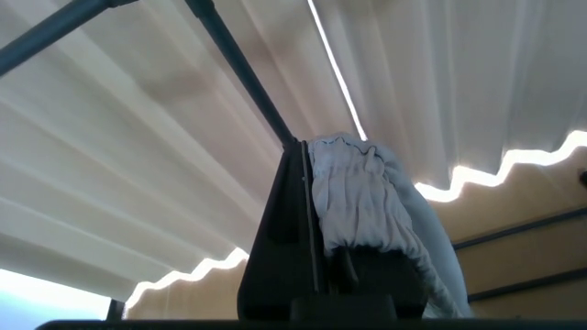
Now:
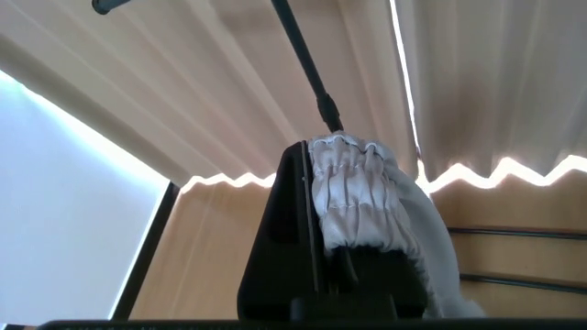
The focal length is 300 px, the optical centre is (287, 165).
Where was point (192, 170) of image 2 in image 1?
[136, 277]
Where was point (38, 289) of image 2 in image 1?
out of view
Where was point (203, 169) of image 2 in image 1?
[150, 271]
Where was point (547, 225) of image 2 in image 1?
[517, 219]
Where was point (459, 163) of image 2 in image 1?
[419, 182]
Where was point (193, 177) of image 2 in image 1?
[140, 284]
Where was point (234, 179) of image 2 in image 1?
[190, 272]
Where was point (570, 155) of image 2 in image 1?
[508, 150]
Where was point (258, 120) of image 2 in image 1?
[206, 196]
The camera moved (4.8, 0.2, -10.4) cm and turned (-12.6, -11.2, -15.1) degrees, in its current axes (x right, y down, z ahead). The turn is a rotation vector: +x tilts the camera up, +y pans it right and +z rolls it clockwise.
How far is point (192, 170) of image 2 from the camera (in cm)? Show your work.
In image 1: (136, 277)
Lens distortion: small
Without the rotation = (136, 277) rotated by (12.6, 11.2, 15.1) degrees = (195, 171)
Parallax in x = 195 - 192 = 3 px, too small to triangulate
Depth by eye ~ 164.3 cm
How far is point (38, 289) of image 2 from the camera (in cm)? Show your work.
In image 1: out of view, so can't triangulate
Depth by eye ~ 129.2 cm
